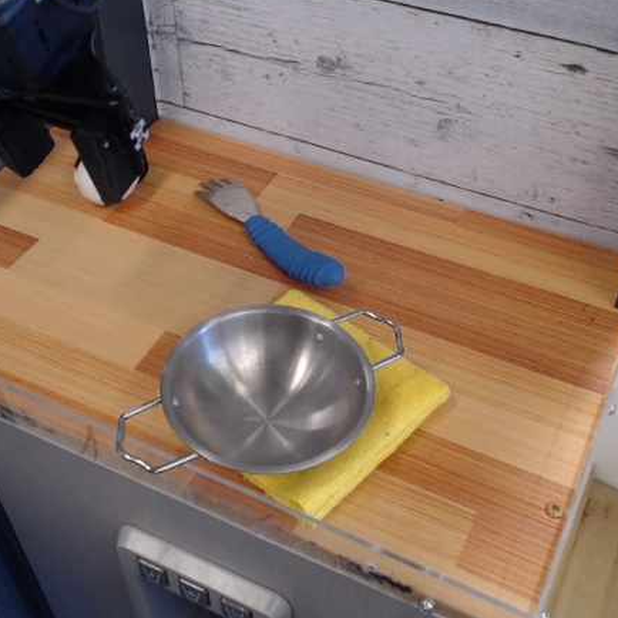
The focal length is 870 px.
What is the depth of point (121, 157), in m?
0.386
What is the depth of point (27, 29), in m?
0.345
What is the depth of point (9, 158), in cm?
41.7
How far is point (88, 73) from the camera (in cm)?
36.8
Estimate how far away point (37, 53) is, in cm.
35.4
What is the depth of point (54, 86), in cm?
36.6
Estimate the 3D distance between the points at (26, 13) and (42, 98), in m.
0.036
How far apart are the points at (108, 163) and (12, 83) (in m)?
0.051
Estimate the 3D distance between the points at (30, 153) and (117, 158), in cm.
7.1
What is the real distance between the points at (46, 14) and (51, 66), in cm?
2.1
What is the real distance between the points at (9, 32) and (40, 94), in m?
0.032
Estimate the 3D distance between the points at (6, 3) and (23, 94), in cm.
4.7
